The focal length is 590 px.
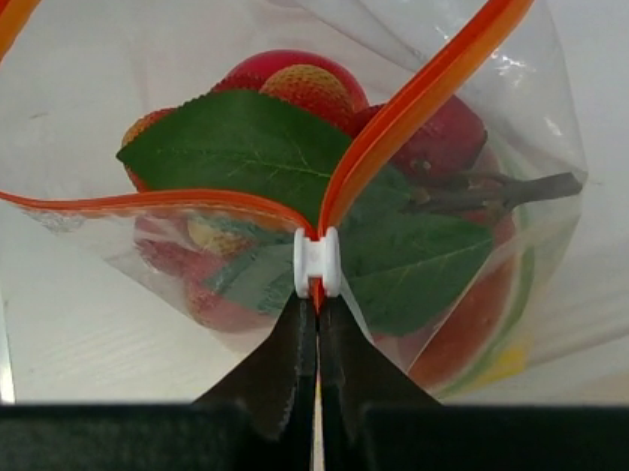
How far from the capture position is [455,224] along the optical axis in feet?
0.561

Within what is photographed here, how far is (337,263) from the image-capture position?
133 millimetres

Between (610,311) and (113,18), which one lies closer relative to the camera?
(610,311)

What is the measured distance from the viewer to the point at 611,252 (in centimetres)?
36.5

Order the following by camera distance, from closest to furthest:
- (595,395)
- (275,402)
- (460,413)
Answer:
(460,413) < (275,402) < (595,395)

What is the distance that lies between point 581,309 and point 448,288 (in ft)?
0.715

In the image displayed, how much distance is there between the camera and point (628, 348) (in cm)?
34.3

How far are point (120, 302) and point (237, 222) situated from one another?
246 millimetres

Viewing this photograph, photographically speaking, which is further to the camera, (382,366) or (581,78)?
(581,78)

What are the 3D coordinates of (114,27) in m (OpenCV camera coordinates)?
(-0.156, -0.163, 0.458)

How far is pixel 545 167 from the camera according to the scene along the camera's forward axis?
0.390m

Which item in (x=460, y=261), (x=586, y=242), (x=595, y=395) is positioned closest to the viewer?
(x=460, y=261)

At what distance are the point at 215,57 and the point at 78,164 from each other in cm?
12.6

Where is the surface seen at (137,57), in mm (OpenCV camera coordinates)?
(-134, -135, 445)

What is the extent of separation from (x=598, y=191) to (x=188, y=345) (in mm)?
280

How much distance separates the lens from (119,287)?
0.378m

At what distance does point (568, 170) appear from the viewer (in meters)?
0.384

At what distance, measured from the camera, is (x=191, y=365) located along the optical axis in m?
0.357

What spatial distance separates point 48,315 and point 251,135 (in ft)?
0.887

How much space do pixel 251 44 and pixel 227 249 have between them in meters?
0.317

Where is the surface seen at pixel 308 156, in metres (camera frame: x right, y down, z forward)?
(-0.002, -0.022, 0.163)

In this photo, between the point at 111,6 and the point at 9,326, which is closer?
the point at 9,326

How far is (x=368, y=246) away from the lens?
0.162 meters
